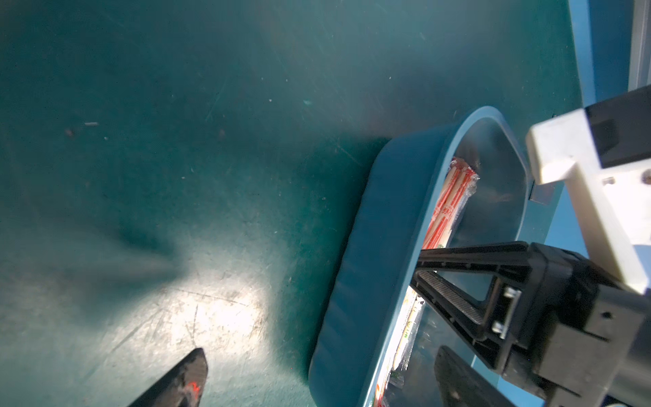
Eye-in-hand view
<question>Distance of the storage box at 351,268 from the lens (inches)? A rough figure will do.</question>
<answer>Close to 6 in.</answer>
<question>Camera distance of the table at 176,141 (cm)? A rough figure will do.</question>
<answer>Around 10 cm.</answer>
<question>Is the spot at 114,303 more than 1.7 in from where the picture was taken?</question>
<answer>Yes</answer>
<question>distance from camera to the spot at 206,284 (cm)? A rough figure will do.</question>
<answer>The camera is 12 cm from the spot at 206,284.</answer>
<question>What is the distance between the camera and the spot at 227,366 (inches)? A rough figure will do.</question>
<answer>Somewhere near 5 in.</answer>
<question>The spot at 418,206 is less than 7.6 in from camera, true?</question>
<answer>Yes</answer>
